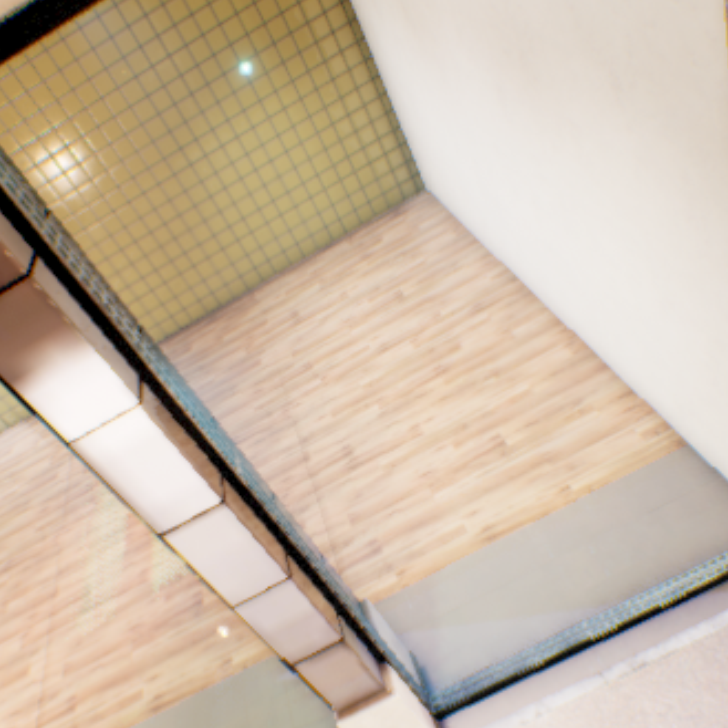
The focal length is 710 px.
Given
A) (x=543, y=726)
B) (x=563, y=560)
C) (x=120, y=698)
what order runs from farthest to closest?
(x=120, y=698), (x=563, y=560), (x=543, y=726)

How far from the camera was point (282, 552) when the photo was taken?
10.6ft

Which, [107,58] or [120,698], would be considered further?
[107,58]

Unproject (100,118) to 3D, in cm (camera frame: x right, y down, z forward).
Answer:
(-319, -290, 890)

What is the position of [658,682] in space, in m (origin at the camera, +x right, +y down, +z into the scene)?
(1.73, 1.88, 4.00)

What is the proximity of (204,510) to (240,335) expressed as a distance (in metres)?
6.92

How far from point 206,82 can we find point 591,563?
7.24m

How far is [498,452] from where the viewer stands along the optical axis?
5971 millimetres

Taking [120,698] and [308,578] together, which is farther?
[120,698]

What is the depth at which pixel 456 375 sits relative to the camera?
23.0 ft

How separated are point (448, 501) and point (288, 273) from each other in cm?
547

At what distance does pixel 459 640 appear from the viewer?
15.6 feet

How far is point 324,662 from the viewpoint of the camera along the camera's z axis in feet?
11.5

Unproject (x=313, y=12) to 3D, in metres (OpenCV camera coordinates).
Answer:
(-0.62, -4.08, 8.97)

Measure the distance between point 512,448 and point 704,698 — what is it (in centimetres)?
250

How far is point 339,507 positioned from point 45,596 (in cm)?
344

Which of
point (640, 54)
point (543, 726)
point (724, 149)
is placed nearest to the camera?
point (724, 149)

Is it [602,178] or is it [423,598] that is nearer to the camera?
[602,178]

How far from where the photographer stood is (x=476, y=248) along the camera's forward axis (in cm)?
863

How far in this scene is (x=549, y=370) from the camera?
6.48 meters

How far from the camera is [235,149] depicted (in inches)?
373

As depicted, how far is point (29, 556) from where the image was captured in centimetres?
777

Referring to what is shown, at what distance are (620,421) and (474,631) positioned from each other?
2.10m
